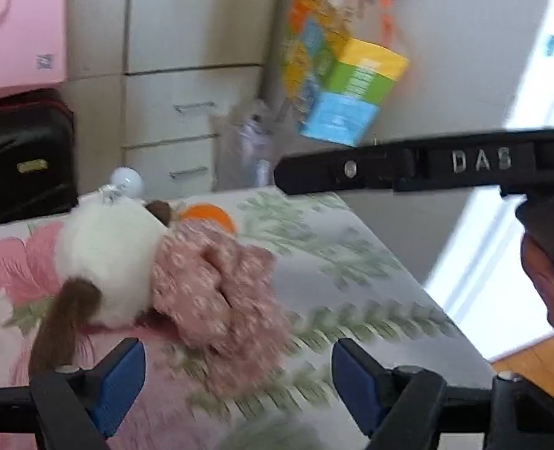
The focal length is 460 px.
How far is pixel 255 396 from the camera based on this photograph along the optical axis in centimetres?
24.3

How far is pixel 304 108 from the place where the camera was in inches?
29.90

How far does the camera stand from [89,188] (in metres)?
1.034

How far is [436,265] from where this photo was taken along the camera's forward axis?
0.718m

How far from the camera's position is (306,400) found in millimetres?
248

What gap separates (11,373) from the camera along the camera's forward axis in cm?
21.5

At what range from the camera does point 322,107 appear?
0.721 meters

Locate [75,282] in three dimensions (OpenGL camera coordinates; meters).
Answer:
(-0.098, -0.028, -0.211)

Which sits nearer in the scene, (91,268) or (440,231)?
(91,268)

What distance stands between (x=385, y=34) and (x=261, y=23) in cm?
42.6

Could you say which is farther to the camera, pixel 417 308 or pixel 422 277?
pixel 422 277

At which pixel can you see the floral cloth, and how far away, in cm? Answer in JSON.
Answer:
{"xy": [353, 279], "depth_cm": 34.1}

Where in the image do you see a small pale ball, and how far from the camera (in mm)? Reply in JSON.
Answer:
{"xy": [127, 179], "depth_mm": 268}

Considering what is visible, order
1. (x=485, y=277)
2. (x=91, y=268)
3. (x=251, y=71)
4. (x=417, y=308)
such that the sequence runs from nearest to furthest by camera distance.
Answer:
1. (x=91, y=268)
2. (x=417, y=308)
3. (x=485, y=277)
4. (x=251, y=71)

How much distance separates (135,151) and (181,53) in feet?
0.854

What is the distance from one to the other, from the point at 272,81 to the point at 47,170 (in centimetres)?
59.2

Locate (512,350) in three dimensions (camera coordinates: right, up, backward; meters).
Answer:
(0.667, -0.342, -1.149)

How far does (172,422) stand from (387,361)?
0.141 m

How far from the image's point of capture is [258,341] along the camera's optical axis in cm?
23.1
